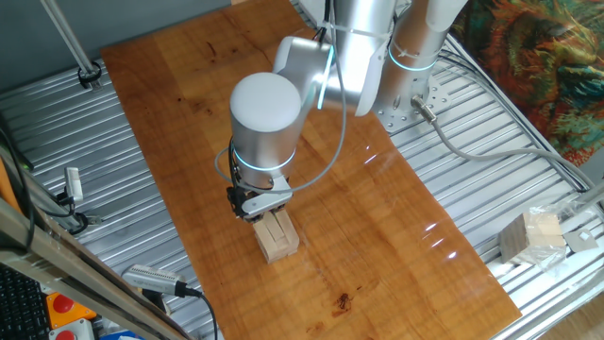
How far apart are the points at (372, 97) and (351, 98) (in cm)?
3.1
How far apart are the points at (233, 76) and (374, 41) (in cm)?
21.3
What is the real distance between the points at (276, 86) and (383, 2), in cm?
20.2
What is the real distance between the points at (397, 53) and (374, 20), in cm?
48.3
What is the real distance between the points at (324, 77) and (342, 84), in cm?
2.9
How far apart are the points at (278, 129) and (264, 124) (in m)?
0.03
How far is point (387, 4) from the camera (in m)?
0.61
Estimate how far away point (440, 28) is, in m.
0.96
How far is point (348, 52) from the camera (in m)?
0.63
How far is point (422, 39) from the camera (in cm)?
99.0
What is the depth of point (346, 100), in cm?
65.4
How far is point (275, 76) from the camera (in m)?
0.55
